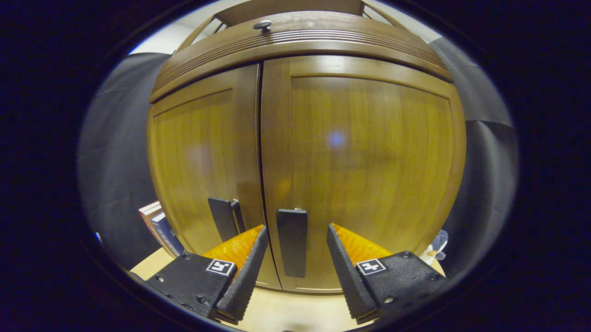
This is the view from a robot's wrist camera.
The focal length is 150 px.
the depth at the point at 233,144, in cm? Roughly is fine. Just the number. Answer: 16
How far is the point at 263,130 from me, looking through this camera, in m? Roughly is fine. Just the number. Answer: 0.15
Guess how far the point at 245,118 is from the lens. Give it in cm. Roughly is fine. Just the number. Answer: 15
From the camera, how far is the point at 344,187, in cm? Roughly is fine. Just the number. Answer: 15
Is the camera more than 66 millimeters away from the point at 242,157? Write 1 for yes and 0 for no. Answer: 1
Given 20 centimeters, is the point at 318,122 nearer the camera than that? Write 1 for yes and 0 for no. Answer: 1
